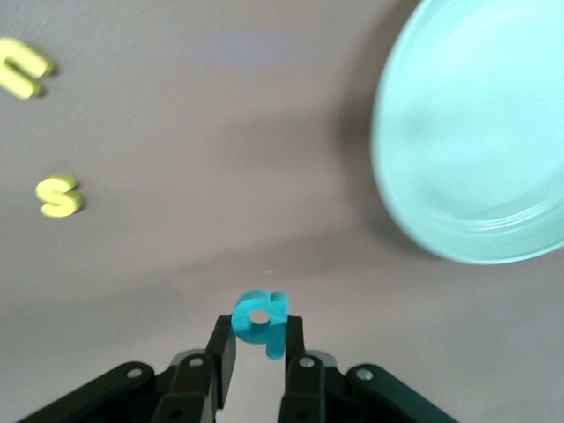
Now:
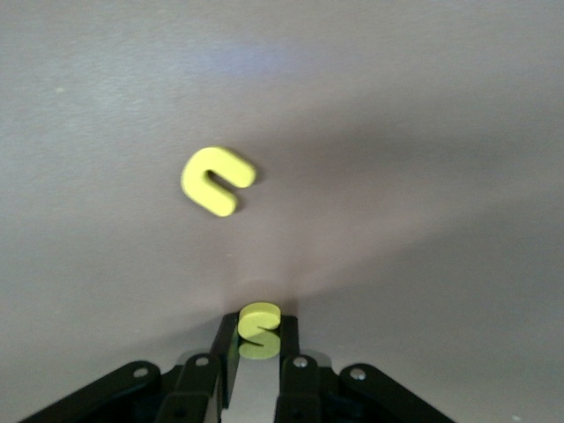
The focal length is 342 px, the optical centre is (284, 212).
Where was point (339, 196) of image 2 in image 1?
[121, 92]
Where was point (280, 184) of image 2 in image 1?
[74, 78]
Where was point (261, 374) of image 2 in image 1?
[76, 231]
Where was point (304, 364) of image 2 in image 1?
on the gripper
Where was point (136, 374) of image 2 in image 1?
on the gripper
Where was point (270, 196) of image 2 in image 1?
[67, 88]
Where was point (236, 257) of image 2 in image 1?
[45, 135]
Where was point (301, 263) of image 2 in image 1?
[98, 143]
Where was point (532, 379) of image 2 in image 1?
[277, 242]
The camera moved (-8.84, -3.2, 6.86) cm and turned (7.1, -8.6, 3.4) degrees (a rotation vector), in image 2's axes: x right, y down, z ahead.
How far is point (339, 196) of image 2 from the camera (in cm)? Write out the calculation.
Same point in image 1: (121, 92)
Lens distortion: small
Corrected for the turn = (121, 92) rotated by (-7.1, 8.6, -3.4) degrees = (179, 151)
Disparity in x = 179 - 339 = -160 px
Pixels from centre = 179 - 284 = -105 px
Depth = (focal length * move right - pixels from centre * move ahead) / disparity = (342 * (-8.84) - (-105) * 6.86) / (-160) = (-3023.28 - (-720.3)) / (-160) = -2302.98 / (-160) = 14.4 cm
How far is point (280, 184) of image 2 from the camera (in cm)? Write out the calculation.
Same point in image 1: (74, 78)
Lens distortion: small
Corrected for the turn = (74, 78) rotated by (-7.1, 8.6, -3.4) degrees = (140, 143)
Disparity in x = 140 - 280 = -140 px
Pixels from centre = 140 - 284 = -144 px
Depth = (focal length * move right - pixels from centre * move ahead) / disparity = (342 * (-8.84) - (-144) * 6.86) / (-140) = (-3023.28 - (-987.84)) / (-140) = -2035.44 / (-140) = 14.5 cm
